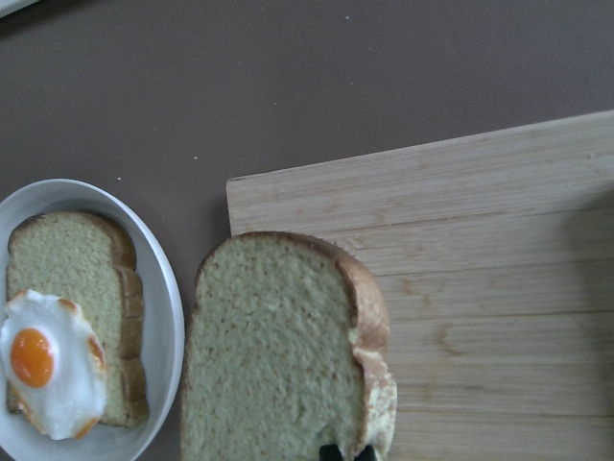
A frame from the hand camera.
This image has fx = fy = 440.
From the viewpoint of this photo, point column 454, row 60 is 9 inches away.
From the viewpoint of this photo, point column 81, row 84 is 12 inches away.
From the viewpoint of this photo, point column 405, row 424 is 9 inches away.
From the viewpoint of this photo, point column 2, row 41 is 13 inches away.
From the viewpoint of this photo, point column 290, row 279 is 6 inches away.
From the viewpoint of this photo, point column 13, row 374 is 12 inches away.
